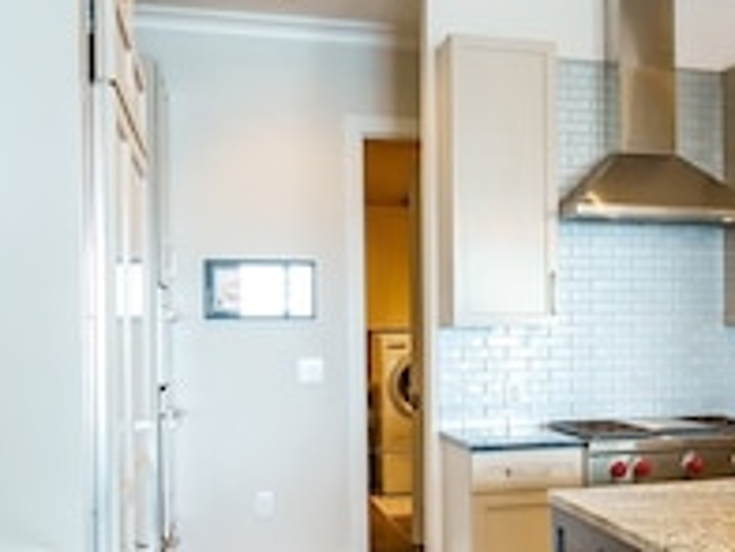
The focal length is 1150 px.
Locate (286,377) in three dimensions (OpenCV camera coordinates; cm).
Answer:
(-36, 51, 591)

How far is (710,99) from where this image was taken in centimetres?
492

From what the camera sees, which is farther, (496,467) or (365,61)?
(365,61)

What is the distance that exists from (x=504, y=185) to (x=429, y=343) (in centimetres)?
78

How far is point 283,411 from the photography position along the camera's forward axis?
5.91 meters

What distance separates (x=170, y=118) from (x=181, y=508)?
1.86 m

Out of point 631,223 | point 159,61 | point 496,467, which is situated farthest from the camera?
point 159,61

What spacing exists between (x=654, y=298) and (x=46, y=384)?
10.8 feet

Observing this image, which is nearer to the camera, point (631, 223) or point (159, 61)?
point (631, 223)

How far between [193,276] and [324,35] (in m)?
1.36

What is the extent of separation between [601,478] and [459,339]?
98 cm

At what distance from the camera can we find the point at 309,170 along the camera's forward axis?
5.99m

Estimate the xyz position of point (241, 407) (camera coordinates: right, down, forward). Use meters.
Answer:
(-0.57, 0.65, 5.89)

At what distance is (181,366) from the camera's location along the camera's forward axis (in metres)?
5.85

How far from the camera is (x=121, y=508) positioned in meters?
2.66

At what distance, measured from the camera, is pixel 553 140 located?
15.2 ft

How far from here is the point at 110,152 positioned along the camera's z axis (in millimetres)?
2528

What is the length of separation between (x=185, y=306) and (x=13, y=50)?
371 cm

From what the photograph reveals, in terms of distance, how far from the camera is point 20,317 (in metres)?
2.20

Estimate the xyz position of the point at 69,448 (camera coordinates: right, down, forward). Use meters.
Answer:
(-0.50, 0.31, 2.21)

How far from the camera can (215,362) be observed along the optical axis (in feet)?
19.3

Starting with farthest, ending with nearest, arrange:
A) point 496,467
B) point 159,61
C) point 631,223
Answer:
point 159,61 > point 631,223 > point 496,467
